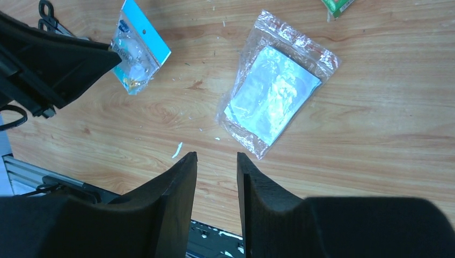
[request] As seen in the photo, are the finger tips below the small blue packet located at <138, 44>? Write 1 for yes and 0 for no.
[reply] 1.
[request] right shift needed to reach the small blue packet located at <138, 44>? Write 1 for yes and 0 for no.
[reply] 0
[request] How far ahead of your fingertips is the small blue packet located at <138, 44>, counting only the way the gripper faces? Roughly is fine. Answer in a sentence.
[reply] Moving straight along its axis, the tool tip reaches the level of the small blue packet located at <138, 44> after 15cm.
